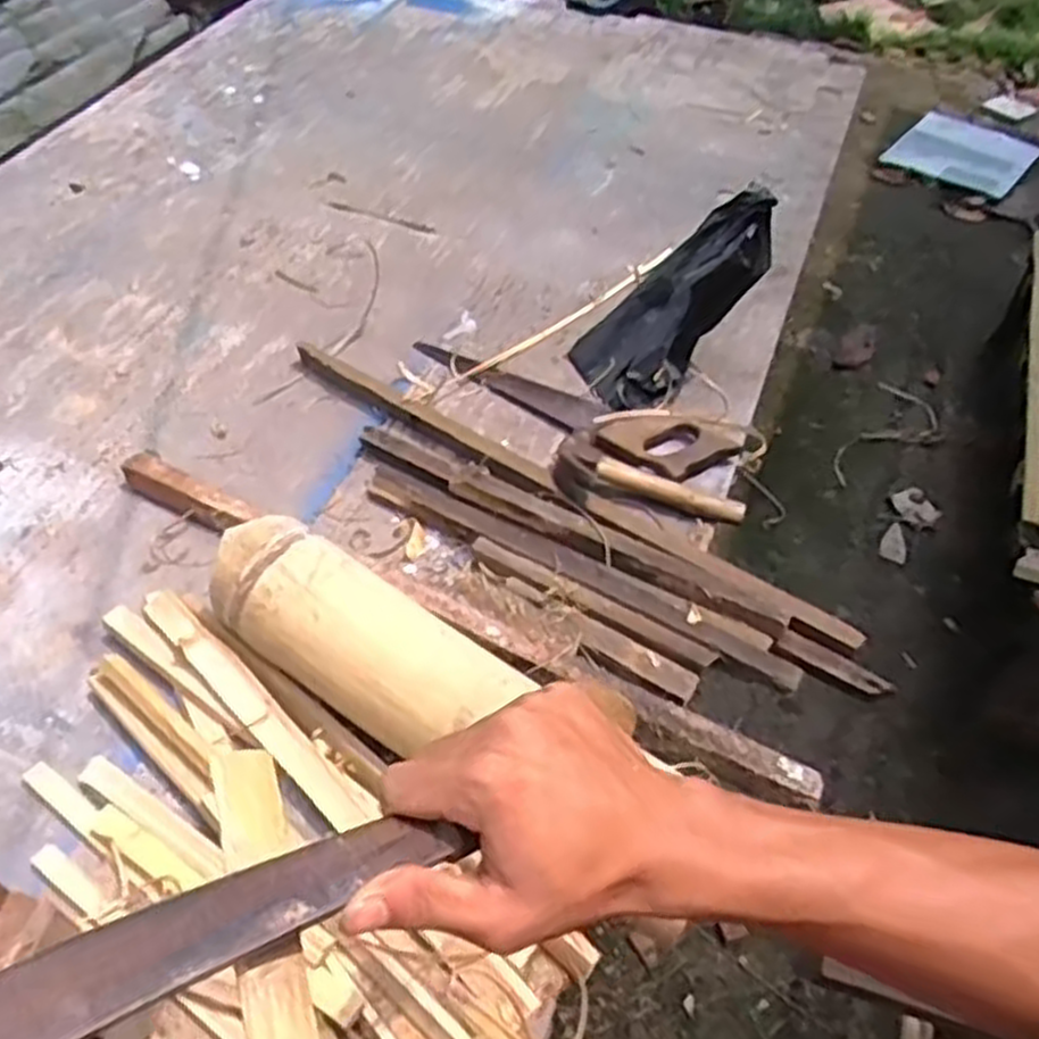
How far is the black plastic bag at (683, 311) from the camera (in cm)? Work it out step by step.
Edge pixels: (585, 384), (778, 200)
Actual span ≈ 32.2 cm
Span in the image = √((778 - 585)² + (384 - 200)²) = 267 px
Focal length ≈ 890 px
Depth = focal length · actual span / span in the image = 890 · 32.2 / 267 = 107.3 cm
